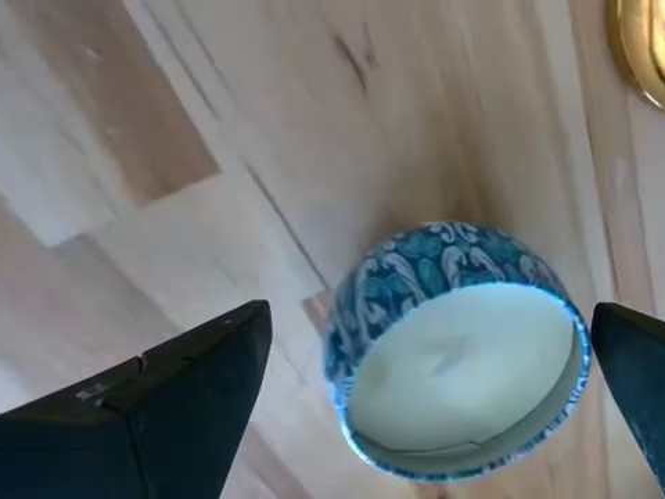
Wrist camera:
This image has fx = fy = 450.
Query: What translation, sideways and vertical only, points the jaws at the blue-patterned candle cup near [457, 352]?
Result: right: 0.004 metres, down: 0.001 metres
